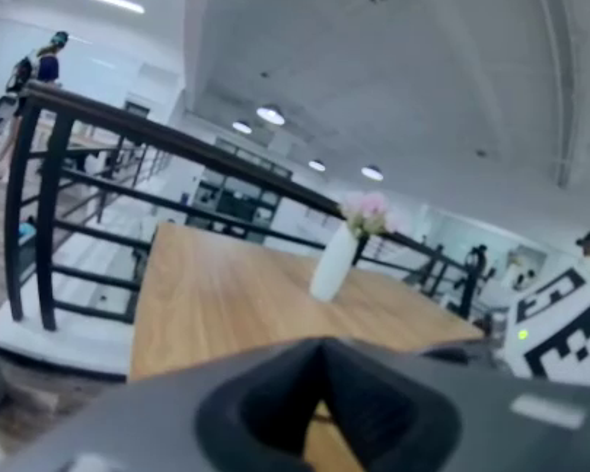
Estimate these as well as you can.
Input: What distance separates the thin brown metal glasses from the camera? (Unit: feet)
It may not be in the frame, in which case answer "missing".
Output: missing
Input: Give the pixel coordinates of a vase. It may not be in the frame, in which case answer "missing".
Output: (331, 265)
